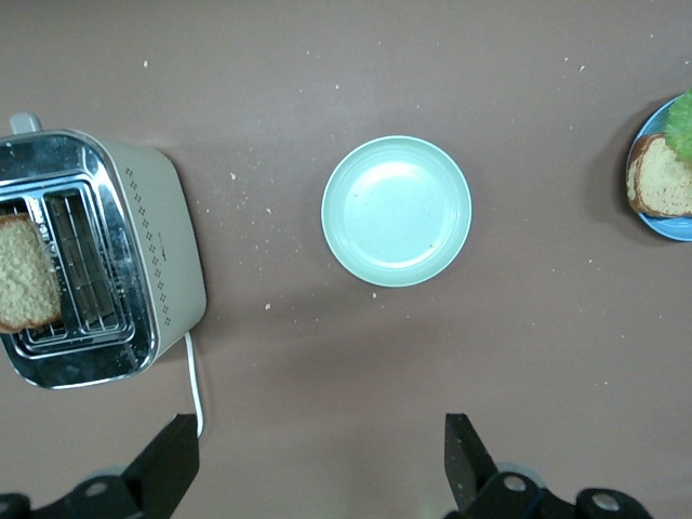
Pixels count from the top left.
the blue plate at (397, 195) distance from fingertips (inches):
17.2
TCP approach distance the toaster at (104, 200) (inches):
9.1
required lateral move for the toaster:
left
